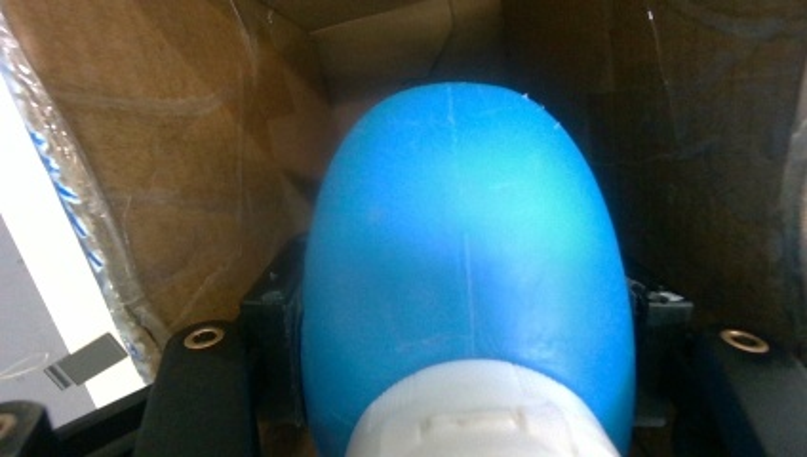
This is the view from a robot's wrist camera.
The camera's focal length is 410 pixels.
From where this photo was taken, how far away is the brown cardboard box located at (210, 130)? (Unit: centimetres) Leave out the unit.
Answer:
8.9
